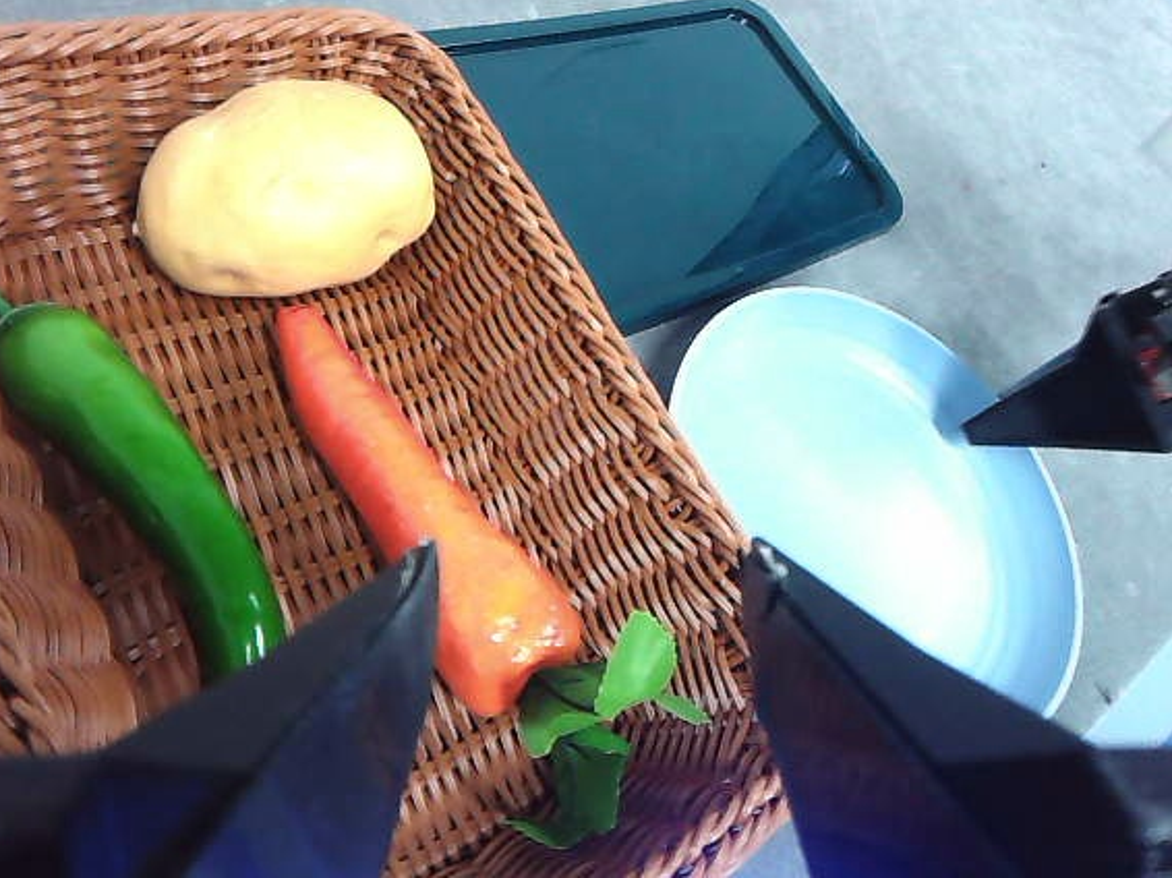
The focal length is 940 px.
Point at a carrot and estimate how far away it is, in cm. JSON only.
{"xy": [350, 402], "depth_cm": 28.7}
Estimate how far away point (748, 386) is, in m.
0.411
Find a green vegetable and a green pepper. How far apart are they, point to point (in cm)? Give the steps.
Green vegetable: pixel (589, 754), depth ≈ 26.9 cm
Green pepper: pixel (65, 371), depth ≈ 25.3 cm
Offset in the image plane ≈ 17.7 cm
Depth offset = 26.9 - 25.3 = 1.6 cm
Total distance = √(offset in the image plane² + depth offset²) = √(17.7² + 1.6²) = 17.8 cm
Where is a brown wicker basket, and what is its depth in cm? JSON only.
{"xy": [497, 344], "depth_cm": 32.8}
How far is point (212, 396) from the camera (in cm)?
29.8
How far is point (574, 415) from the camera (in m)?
0.314
